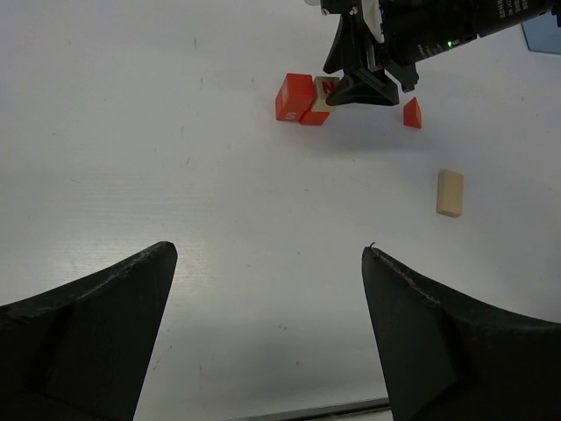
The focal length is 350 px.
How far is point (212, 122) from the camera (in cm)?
40.8
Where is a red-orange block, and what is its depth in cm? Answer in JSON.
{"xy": [296, 94], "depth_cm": 37.8}
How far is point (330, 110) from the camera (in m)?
0.408
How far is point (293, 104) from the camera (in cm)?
39.4
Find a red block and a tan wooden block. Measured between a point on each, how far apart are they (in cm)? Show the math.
Red block: pixel (310, 118), depth ≈ 42.4 cm
Tan wooden block: pixel (450, 180), depth ≈ 45.9 cm
Offset in the image plane ≈ 20.4 cm
Depth offset = 45.9 - 42.4 = 3.5 cm
Total distance = √(offset in the image plane² + depth offset²) = √(20.4² + 3.5²) = 20.7 cm
